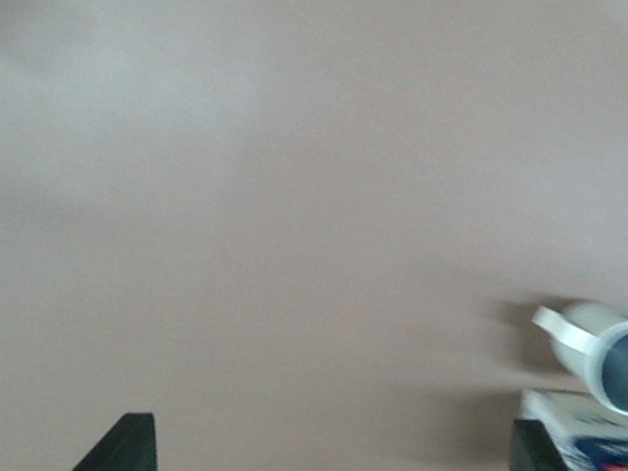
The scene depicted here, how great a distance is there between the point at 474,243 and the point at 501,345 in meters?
0.107

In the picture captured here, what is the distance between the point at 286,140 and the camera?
0.573 metres

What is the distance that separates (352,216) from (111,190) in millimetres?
228

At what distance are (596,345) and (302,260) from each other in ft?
0.902

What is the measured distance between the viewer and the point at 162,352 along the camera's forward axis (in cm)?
59.9

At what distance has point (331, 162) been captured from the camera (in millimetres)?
574

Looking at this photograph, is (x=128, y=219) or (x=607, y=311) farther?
(x=128, y=219)

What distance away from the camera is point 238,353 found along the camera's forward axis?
59.7 centimetres

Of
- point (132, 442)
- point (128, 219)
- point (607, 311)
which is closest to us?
point (132, 442)

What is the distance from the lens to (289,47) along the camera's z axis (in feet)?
1.849

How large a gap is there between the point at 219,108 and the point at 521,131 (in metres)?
0.288

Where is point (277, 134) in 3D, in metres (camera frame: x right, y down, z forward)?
(-0.033, -0.096, 0.573)

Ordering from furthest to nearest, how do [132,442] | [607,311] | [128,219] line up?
1. [128,219]
2. [607,311]
3. [132,442]

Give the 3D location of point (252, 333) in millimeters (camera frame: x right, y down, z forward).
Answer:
(-58, 95, 594)

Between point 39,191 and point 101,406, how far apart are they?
0.702ft

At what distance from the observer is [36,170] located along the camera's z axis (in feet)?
1.920

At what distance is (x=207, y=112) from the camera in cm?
57.3

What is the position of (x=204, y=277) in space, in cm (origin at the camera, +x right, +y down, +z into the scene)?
(-10.3, 4.0, 59.0)

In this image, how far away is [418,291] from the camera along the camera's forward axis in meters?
0.584

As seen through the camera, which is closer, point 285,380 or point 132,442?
point 132,442

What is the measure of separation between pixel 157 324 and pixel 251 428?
0.137 metres

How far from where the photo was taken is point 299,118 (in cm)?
57.0
